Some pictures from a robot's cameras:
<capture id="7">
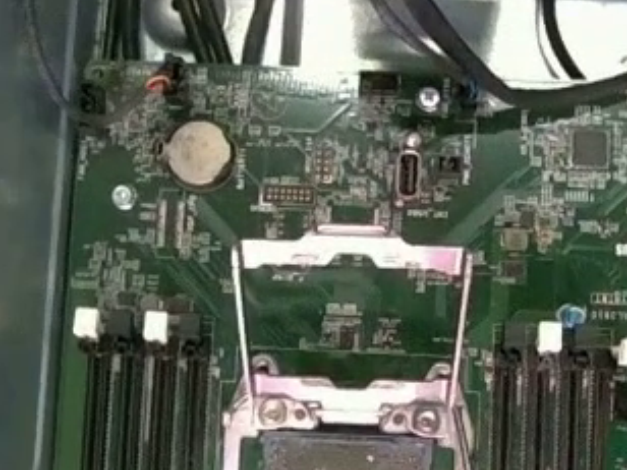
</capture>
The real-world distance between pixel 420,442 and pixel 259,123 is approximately 111 mm.
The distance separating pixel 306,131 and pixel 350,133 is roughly 14 mm.
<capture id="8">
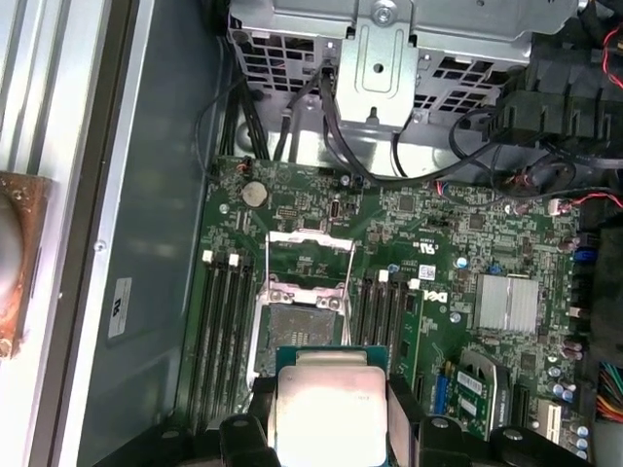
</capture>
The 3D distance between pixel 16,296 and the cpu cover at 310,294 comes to 247 mm.
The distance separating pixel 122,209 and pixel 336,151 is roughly 208 mm.
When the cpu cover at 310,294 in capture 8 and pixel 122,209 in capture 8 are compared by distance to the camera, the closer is pixel 122,209 in capture 8.
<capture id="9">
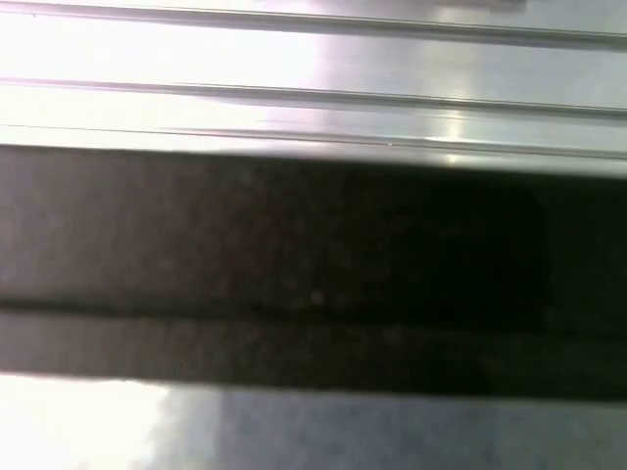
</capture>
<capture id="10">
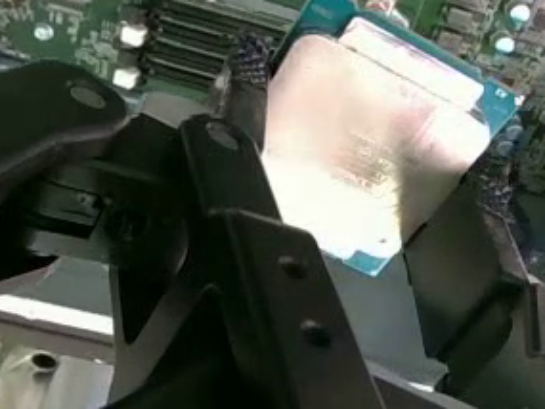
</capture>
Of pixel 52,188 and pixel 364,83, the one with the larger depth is pixel 364,83.
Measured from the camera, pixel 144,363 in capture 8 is 240 mm away.
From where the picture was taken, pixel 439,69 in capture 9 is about 198 mm away.
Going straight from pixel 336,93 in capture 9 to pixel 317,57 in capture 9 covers 21 mm.
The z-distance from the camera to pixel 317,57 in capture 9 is 197 mm.
